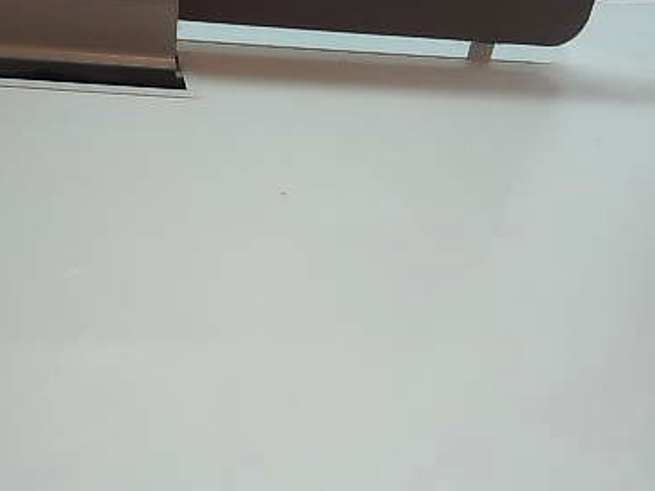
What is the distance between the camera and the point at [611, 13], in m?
1.154 m
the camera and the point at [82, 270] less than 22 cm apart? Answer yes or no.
No
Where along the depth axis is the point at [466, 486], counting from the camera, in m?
0.321 m
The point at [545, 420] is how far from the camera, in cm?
36.5 cm
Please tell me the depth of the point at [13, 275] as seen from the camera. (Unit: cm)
39.2 cm
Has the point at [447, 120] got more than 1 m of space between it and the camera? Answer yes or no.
No
